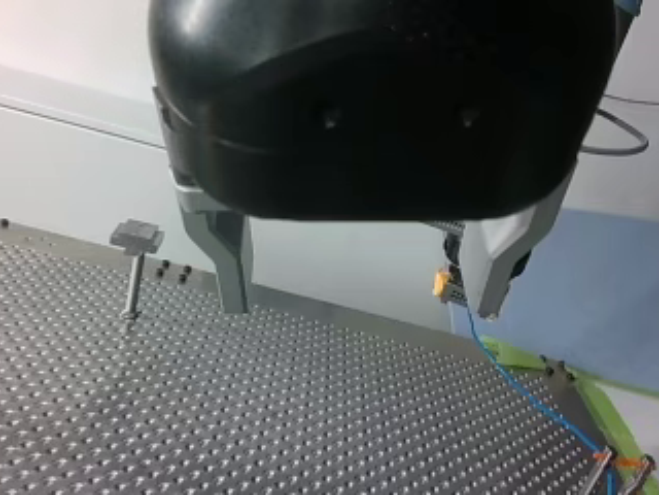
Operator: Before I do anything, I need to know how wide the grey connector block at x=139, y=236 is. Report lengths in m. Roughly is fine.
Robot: about 0.04 m
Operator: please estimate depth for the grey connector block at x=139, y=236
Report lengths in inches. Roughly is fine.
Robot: about 24 in
